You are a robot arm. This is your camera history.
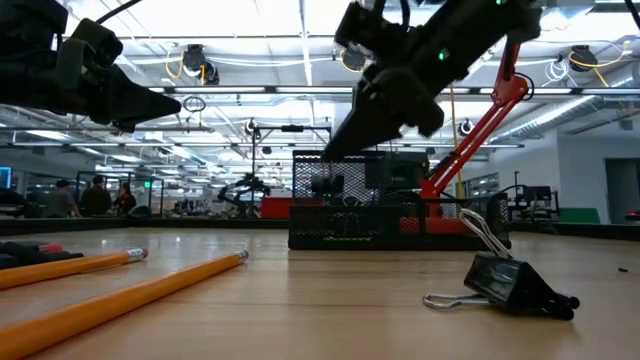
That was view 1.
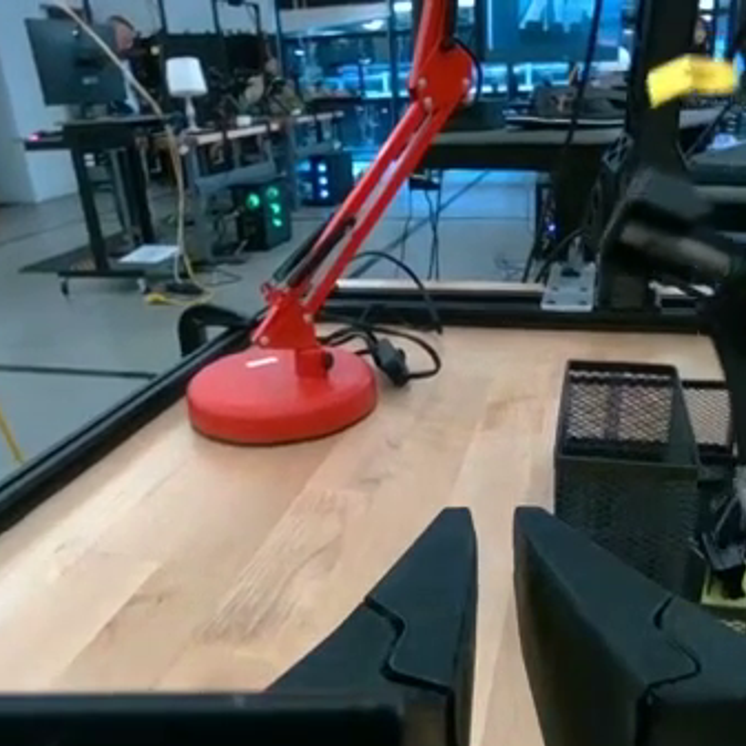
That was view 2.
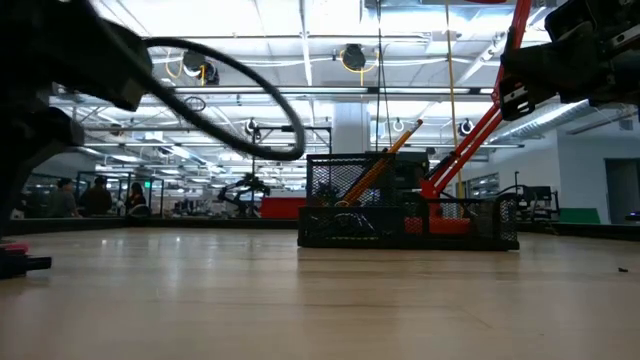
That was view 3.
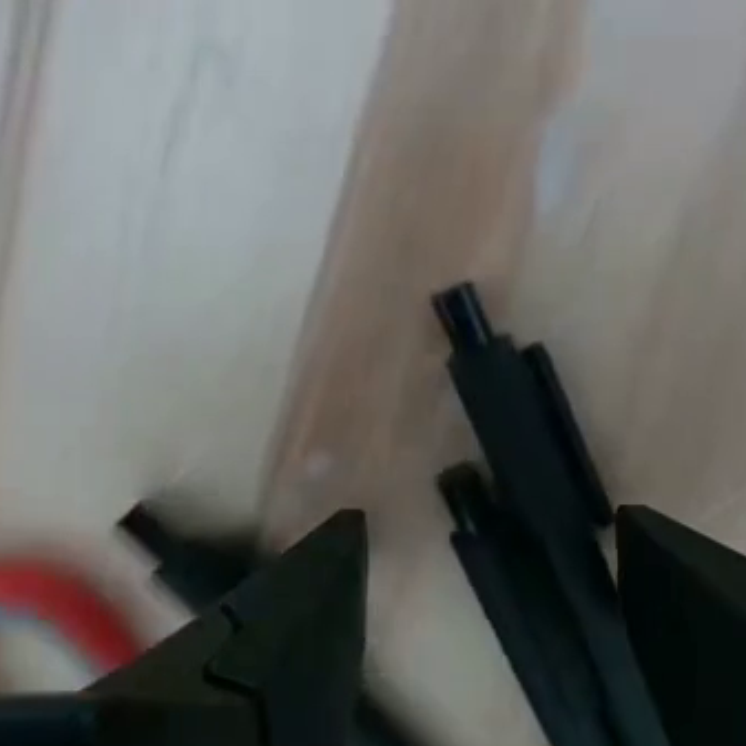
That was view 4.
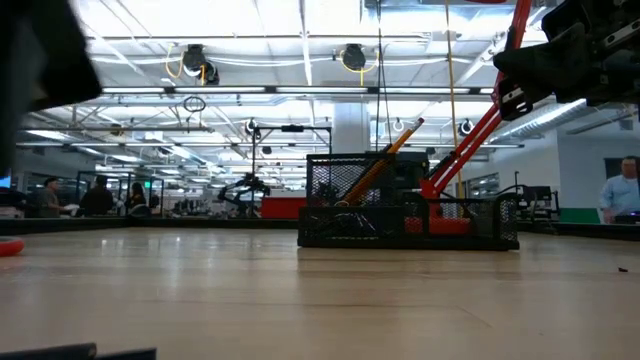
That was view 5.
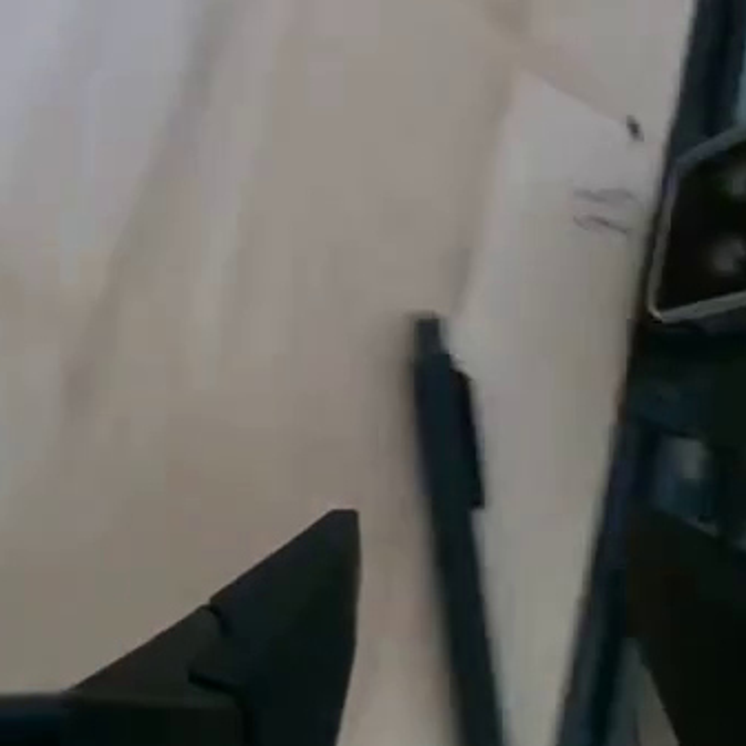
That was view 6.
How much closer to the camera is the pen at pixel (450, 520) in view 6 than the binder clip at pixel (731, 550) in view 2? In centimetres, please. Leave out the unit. 18.8
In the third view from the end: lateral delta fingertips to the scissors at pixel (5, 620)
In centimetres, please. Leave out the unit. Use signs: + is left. 7.5
